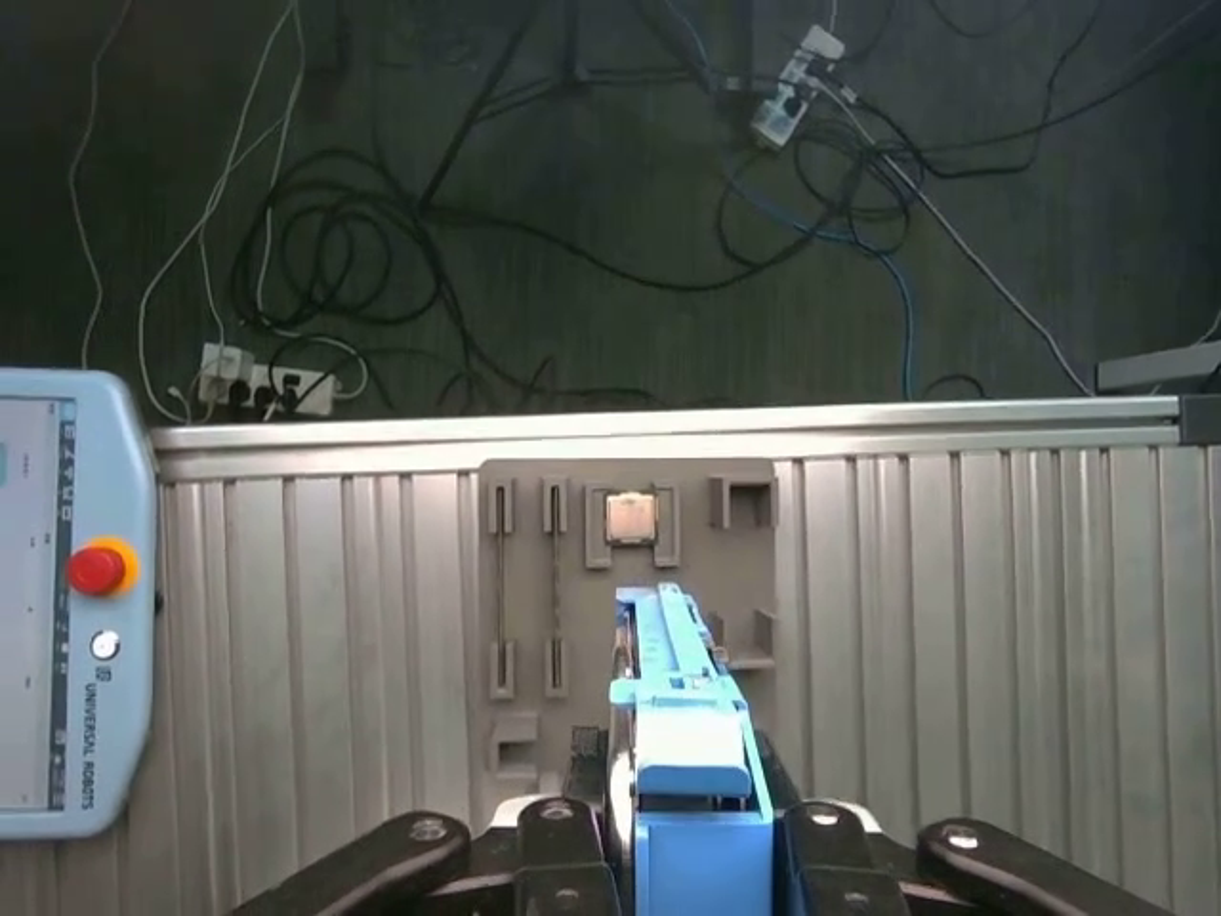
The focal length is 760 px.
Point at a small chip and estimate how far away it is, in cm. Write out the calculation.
Location: (630, 510)
Edges: (605, 519), (657, 519)
Size in the image = 657 − 605 = 52 px
Actual size ≈ 3.5 cm
Distance from the camera = focal length × actual size / size in the image = 760 × 3.5 / 52 = 51.2 cm
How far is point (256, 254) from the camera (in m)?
1.30
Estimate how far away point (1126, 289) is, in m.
1.40
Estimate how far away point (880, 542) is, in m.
0.55
